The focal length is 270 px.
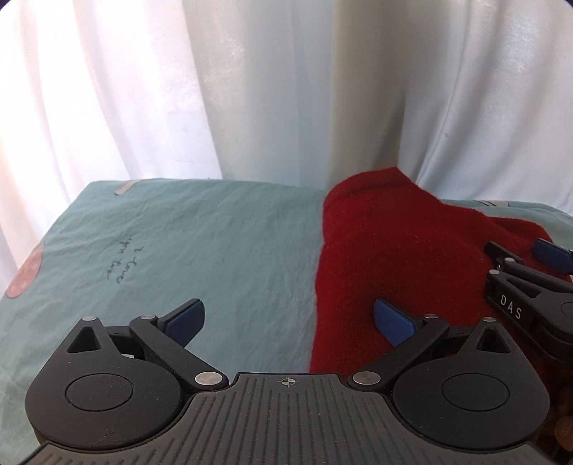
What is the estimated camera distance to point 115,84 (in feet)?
1.05

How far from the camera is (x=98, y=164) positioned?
436 millimetres

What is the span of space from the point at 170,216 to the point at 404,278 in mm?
309

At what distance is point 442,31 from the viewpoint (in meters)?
0.20

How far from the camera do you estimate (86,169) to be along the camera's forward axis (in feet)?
1.45

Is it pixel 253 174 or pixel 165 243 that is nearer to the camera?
pixel 165 243

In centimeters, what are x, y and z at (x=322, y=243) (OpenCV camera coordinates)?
(3.6, 0.6, 28.6)

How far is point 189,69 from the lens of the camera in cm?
30.8

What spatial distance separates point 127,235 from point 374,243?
32.7 cm

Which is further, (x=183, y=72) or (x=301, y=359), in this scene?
(x=183, y=72)

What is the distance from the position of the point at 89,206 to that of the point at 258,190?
337 millimetres

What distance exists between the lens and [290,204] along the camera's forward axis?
1.103 feet

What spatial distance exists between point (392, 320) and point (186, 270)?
0.752ft

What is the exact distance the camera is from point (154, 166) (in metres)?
0.44

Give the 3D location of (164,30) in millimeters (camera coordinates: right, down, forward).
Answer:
(-171, -286, 258)

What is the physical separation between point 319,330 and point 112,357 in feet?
0.40

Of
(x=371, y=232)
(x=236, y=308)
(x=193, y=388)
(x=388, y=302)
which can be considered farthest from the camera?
(x=236, y=308)

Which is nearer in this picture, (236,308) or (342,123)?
(236,308)

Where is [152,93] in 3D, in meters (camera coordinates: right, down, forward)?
(-0.211, -0.223, 0.338)

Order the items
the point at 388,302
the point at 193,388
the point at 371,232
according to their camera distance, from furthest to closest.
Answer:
1. the point at 371,232
2. the point at 388,302
3. the point at 193,388

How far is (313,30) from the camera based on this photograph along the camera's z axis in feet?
0.83

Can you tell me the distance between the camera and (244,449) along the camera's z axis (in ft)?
0.13

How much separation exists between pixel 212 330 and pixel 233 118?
290 mm
